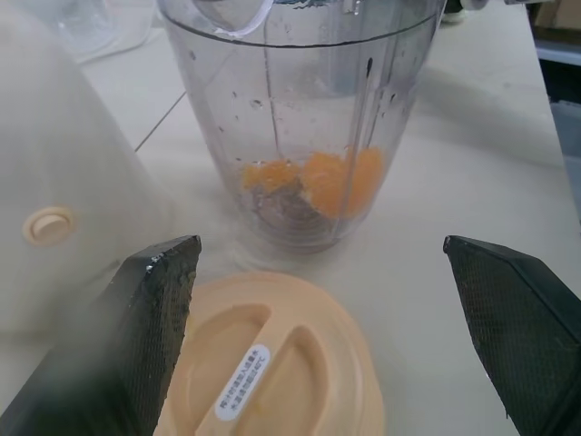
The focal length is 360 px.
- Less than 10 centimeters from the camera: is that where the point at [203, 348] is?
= No
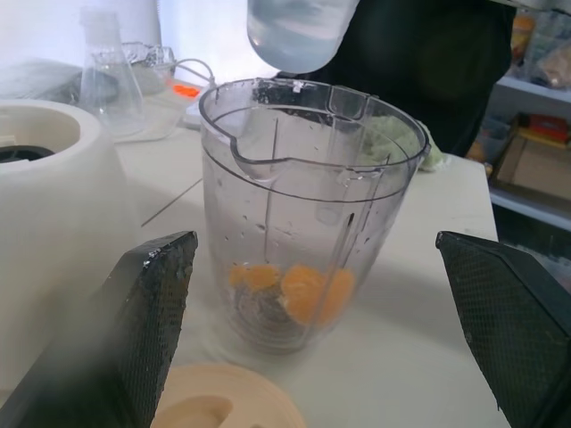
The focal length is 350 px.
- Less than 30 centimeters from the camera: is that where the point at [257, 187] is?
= Yes
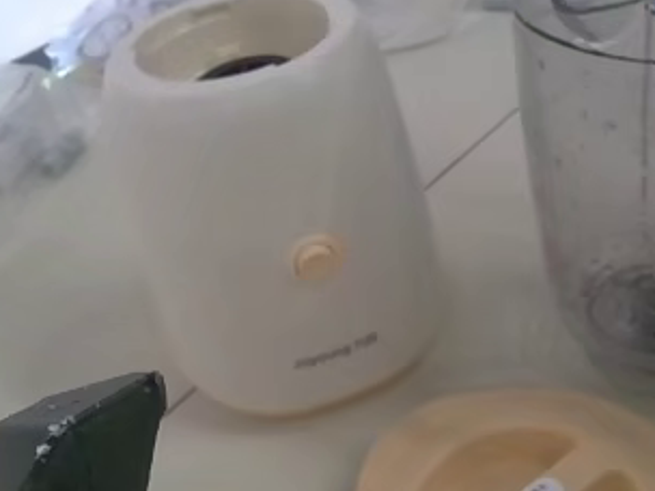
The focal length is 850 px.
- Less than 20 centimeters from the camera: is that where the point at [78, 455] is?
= Yes
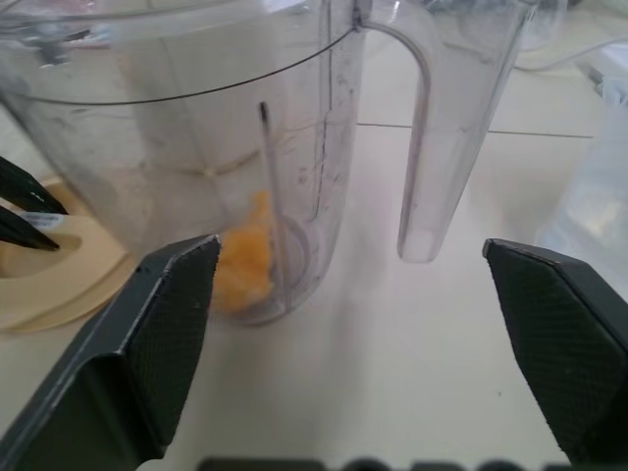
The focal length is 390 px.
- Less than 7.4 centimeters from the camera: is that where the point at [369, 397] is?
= No
